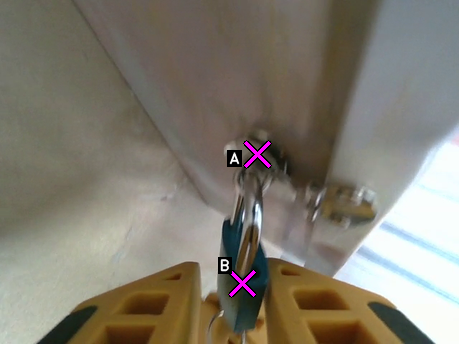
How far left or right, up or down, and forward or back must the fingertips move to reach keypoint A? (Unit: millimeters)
You'd move 7mm to the right, 41mm up and 6mm forward.
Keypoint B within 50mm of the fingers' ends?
Yep
